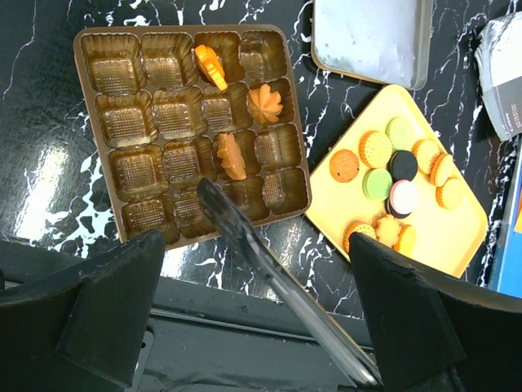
<question>Which direction, right or left, would a robot push the brown tray near (158, 114) to get it to the orange flower cookie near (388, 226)?
A. left B. right</question>
<answer>B.</answer>
<question>To get to the orange flower cookie, does the brown tray near (158, 114) need to travel up or down in the frame?
A. down B. up</question>
<answer>A.</answer>
<question>Assess: does a 7 centimeters forward motion of the gripper leave the fingertips short of the brown tray near (158, 114)?
A. Yes B. No</question>
<answer>A.</answer>
